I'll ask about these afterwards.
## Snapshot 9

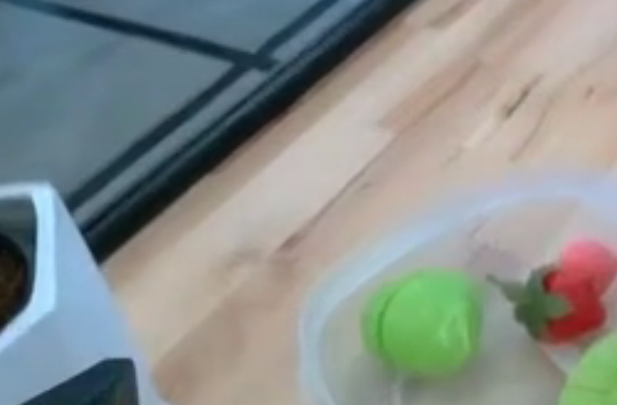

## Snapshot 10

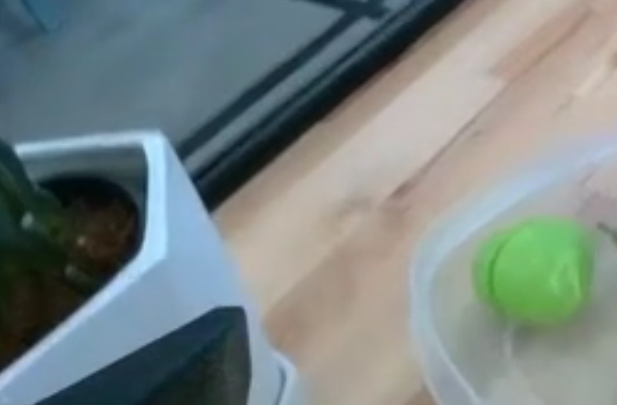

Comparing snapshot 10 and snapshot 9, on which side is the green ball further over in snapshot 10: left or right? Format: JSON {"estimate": "right"}
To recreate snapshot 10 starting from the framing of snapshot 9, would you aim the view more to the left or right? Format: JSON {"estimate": "left"}
